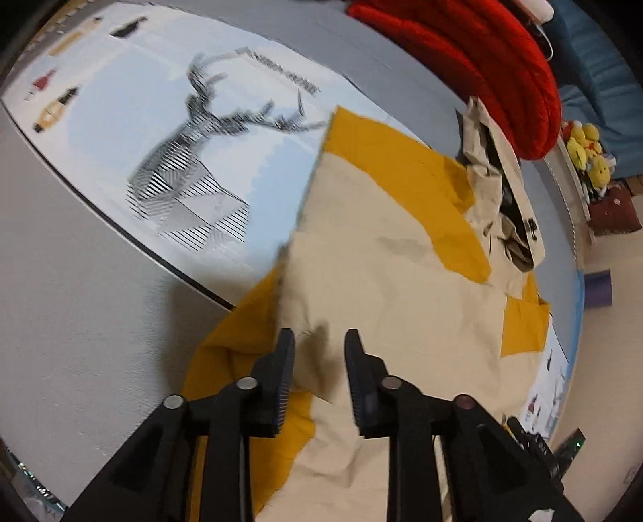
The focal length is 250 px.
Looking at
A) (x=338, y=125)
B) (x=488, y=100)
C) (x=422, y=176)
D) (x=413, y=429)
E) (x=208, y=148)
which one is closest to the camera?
(x=413, y=429)

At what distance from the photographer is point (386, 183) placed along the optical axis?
219 mm

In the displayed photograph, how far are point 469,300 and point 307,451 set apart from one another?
25.3 centimetres

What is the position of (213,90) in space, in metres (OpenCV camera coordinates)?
(-0.115, -0.197, 0.196)

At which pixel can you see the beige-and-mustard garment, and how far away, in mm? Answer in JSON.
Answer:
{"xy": [402, 281], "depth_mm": 221}

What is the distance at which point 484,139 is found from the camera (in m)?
0.324

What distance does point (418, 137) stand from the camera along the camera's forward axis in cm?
30.3

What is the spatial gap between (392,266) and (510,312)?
0.274 metres

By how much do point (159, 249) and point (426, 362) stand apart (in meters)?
0.280

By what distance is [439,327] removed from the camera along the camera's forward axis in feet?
0.809

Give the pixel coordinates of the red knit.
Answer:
[482,60]

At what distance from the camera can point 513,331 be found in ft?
1.029

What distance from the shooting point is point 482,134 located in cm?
32.2

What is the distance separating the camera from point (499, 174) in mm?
250

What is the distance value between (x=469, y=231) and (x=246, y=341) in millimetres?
271

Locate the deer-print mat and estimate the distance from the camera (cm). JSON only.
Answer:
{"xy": [181, 161], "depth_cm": 18.1}

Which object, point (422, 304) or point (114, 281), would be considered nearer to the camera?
point (114, 281)

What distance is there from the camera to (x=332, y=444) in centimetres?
19.4

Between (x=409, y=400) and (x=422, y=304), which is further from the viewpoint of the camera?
(x=422, y=304)

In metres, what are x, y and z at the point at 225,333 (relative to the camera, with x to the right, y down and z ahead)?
(-0.068, 0.044, 0.166)
